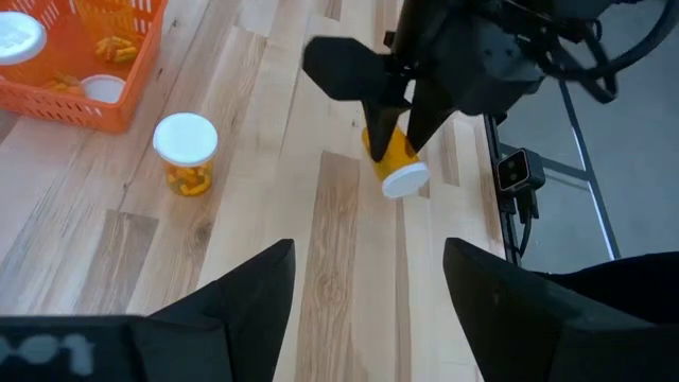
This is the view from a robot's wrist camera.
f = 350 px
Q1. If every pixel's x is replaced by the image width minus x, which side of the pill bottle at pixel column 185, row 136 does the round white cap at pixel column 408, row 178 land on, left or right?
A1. left

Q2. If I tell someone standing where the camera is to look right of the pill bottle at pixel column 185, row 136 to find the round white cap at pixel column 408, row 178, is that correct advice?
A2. yes

